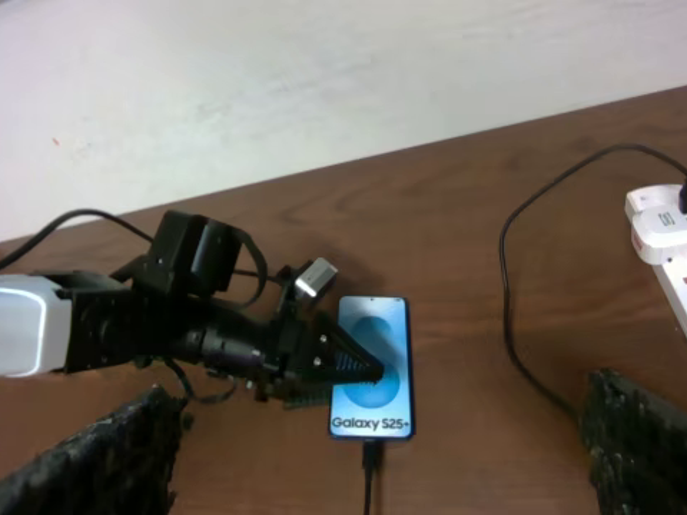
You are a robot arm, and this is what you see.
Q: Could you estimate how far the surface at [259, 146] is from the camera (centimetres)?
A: 72.8 centimetres
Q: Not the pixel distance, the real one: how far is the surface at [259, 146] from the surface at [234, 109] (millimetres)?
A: 69 millimetres
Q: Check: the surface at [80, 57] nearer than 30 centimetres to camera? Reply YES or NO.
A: NO
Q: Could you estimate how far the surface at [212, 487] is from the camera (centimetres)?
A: 44.7 centimetres
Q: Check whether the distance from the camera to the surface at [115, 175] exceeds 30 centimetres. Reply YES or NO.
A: YES
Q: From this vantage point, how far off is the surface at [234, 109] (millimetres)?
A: 684 millimetres
